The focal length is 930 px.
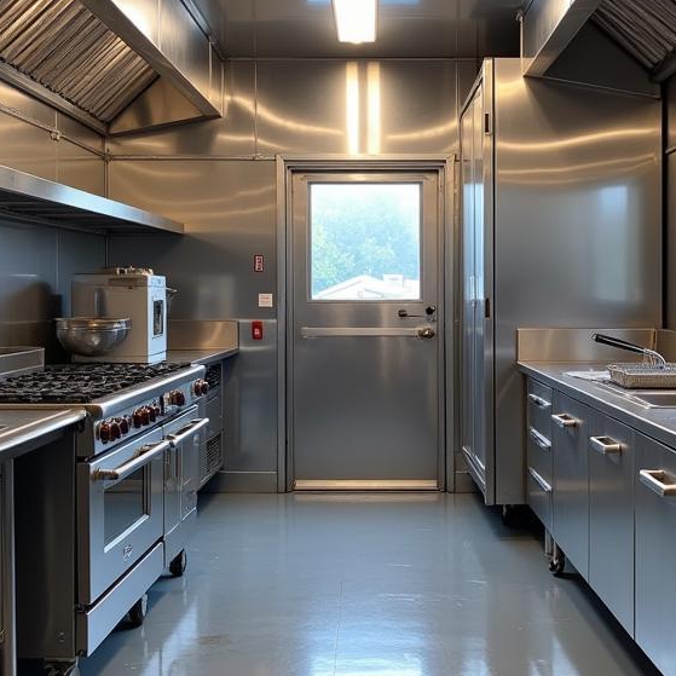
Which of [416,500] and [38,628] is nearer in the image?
[38,628]

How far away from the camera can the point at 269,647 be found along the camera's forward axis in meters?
3.24

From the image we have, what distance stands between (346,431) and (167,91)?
2.38m

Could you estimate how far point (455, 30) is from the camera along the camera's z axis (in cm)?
523

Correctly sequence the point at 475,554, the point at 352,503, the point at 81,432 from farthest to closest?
the point at 352,503 > the point at 475,554 > the point at 81,432

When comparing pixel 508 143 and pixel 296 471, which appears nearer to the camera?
pixel 508 143

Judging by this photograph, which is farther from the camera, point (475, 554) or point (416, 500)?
point (416, 500)

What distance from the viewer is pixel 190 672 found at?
9.98ft

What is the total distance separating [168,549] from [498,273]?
2.10 m

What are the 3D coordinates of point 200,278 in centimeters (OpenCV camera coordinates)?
(-86, -37, 582)

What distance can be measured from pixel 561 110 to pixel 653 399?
2.09m

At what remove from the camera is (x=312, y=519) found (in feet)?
16.7

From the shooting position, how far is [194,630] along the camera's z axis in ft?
11.2

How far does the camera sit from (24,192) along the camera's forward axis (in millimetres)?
3070

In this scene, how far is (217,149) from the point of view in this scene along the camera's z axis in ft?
19.0

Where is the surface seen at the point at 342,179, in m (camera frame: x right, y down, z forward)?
(0.03, -1.01, 5.86)

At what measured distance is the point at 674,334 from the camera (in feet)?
14.5

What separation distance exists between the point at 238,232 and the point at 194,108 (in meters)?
0.80

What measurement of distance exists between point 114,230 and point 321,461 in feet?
6.26

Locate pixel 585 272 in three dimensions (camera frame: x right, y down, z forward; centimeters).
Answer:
(127, -34, 470)

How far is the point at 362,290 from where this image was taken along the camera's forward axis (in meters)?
5.88

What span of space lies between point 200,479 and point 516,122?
2425mm

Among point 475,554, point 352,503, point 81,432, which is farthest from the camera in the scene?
point 352,503
